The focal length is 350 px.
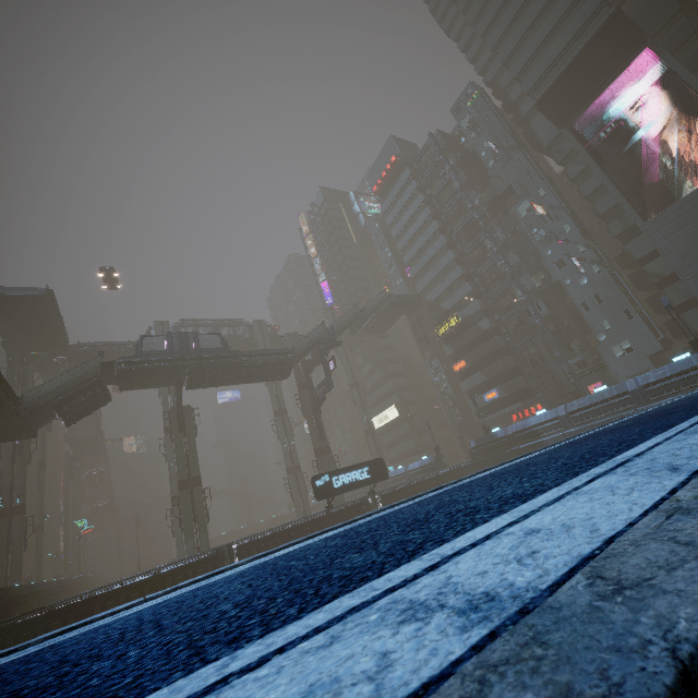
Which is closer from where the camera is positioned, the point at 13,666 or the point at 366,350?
the point at 13,666

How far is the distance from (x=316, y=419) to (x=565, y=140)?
46537mm

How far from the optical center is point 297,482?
51656mm

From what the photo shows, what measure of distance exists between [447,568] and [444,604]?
0.31 metres

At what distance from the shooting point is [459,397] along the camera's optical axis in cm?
5547

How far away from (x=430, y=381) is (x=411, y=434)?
12.9m

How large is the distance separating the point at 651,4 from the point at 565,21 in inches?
311

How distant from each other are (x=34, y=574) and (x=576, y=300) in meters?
78.2

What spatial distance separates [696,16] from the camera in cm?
3244

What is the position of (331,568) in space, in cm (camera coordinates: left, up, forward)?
(10, -122, 194)

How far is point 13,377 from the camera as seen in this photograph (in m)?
41.9

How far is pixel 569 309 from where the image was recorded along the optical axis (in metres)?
45.8

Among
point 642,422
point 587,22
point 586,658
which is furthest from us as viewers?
point 587,22

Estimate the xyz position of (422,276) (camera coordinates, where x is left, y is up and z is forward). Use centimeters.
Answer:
(-1222, 1204, 5794)

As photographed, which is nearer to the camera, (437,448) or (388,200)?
(437,448)

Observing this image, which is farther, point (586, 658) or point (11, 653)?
point (11, 653)

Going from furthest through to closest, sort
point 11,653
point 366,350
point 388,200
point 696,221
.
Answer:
point 366,350 → point 388,200 → point 696,221 → point 11,653

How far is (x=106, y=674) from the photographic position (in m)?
1.32

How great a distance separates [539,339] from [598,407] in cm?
1575

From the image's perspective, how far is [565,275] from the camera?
137 ft

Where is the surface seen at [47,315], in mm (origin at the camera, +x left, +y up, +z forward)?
(34860, 3845, 40344)

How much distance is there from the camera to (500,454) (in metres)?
36.2

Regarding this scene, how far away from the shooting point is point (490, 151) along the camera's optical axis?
4925 centimetres
